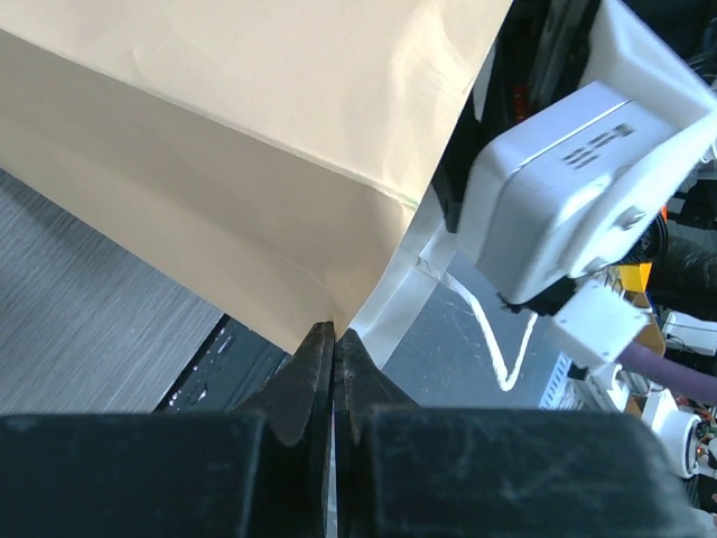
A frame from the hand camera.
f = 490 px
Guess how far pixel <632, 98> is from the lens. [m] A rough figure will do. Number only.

0.11

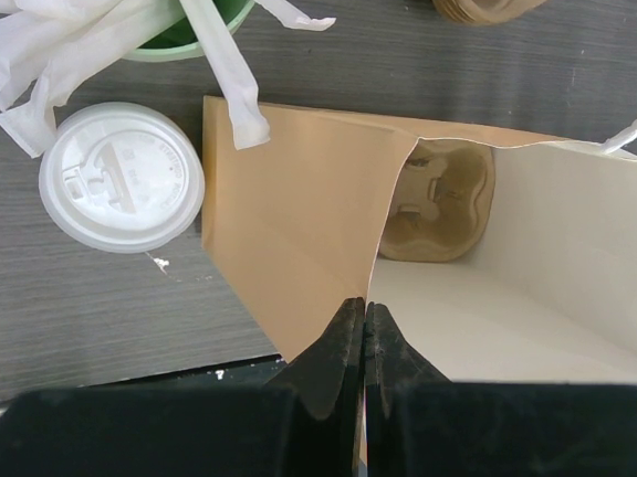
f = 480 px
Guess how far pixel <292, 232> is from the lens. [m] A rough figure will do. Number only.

0.20

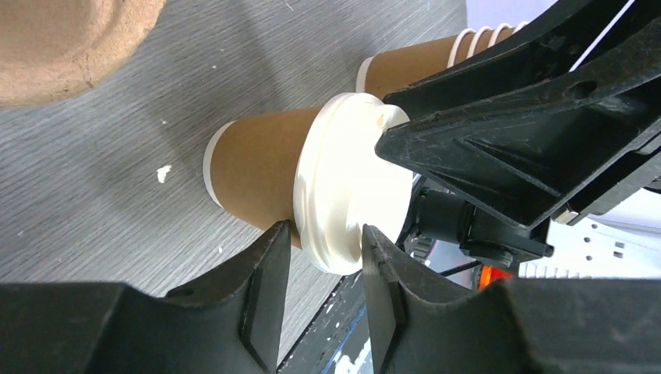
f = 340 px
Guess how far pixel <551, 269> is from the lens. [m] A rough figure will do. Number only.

0.34

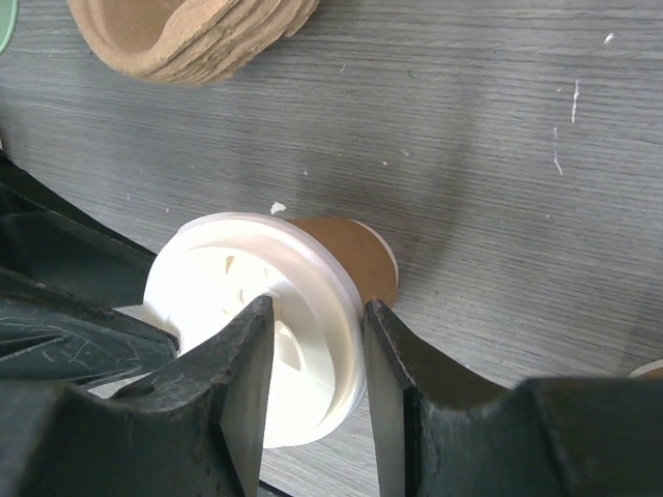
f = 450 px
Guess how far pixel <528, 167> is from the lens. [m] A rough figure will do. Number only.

0.20

